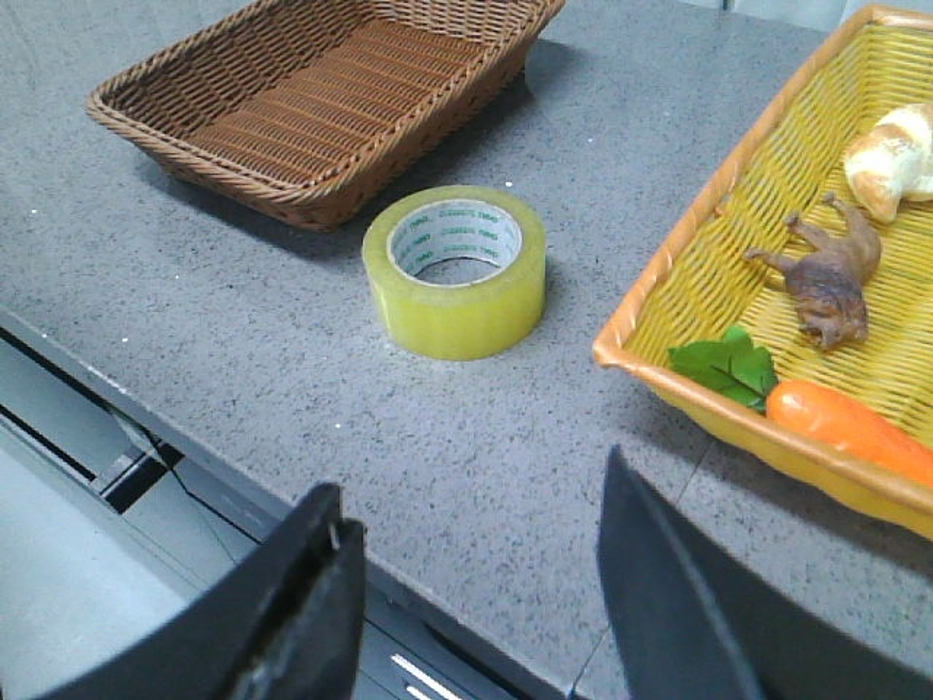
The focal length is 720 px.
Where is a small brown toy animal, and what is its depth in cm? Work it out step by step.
Position in the image: (824, 280)
Endpoints: (788, 216), (866, 314)
Size in the image = sqrt((866 - 788)^2 + (314 - 216)^2) = 125 px
Actual size: about 7.1 cm
Depth = focal length * actual size / size in the image = 720 * 7.1 / 125 = 40.9 cm
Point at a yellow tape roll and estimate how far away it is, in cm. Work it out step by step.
Position in the image: (474, 320)
Endpoints: (368, 272), (544, 272)
Size in the image = 544 - 368 = 176 px
Actual size: about 10.3 cm
Depth = focal length * actual size / size in the image = 720 * 10.3 / 176 = 42.1 cm
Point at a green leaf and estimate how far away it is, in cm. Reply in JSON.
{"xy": [734, 368], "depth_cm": 35.0}
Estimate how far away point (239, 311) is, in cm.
47.3
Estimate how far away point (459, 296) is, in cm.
40.2
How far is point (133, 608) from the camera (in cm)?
120.2
